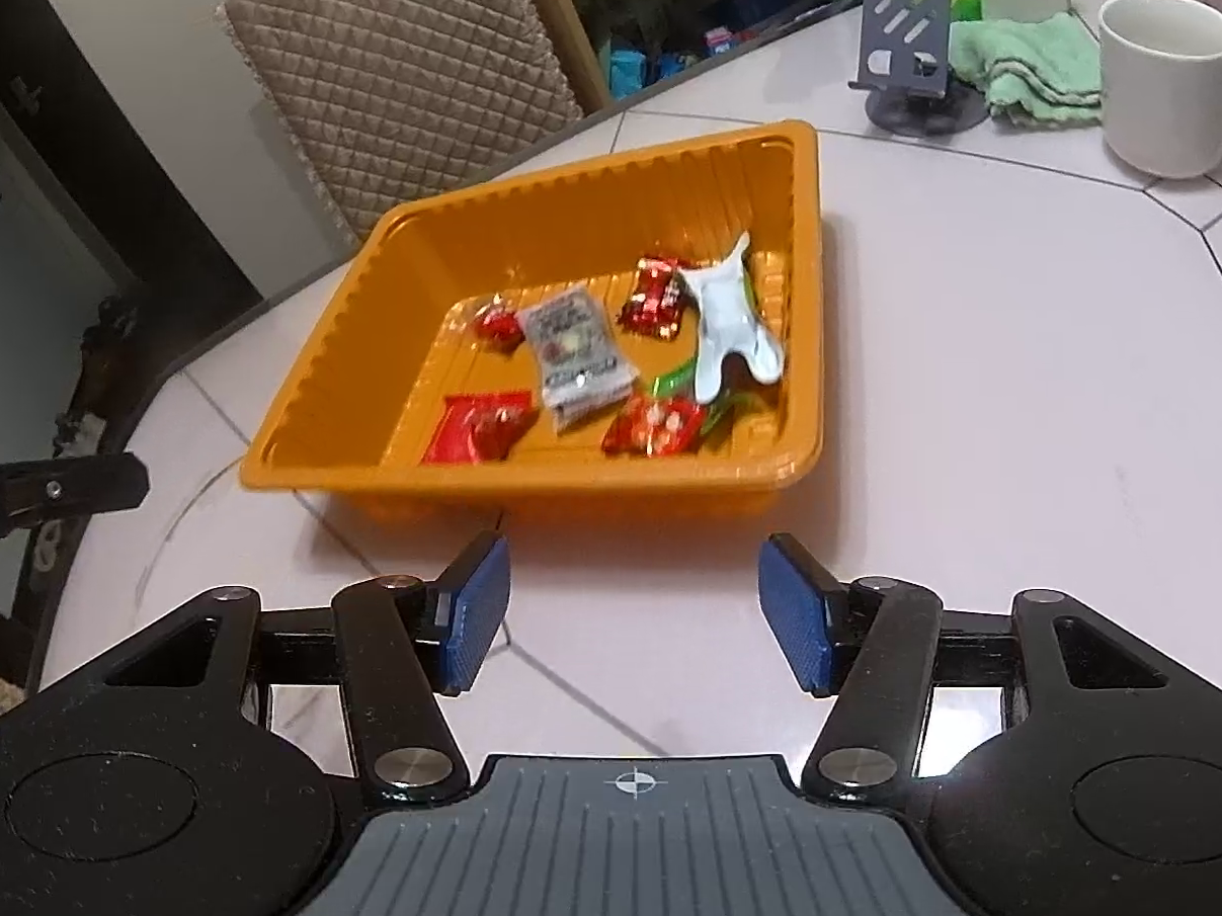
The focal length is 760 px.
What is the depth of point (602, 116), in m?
0.60
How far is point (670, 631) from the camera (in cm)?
28.7
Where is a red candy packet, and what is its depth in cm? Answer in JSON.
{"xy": [481, 427], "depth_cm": 35.7}
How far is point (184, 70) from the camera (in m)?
1.11
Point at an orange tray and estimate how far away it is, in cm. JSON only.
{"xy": [357, 409], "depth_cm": 40.1}
